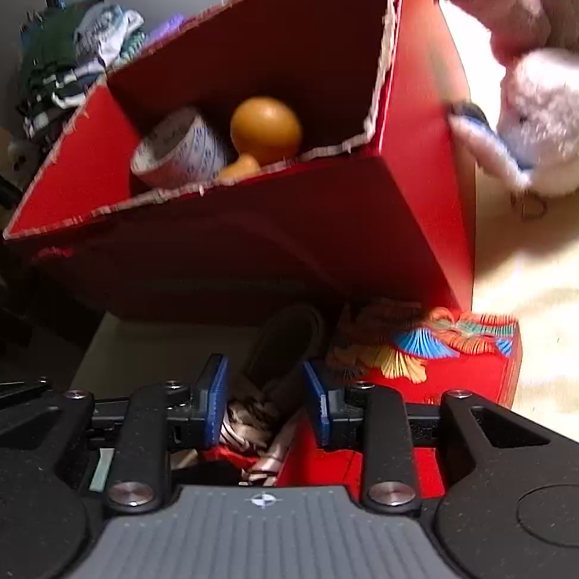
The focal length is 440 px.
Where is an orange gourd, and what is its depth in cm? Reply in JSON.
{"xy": [265, 127], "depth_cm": 32.8}
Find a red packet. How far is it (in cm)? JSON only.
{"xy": [457, 353], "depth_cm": 16.2}
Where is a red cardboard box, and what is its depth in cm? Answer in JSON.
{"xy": [326, 222], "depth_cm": 16.0}
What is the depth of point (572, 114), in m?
0.162
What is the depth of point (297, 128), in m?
0.337
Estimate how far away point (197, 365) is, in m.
0.303
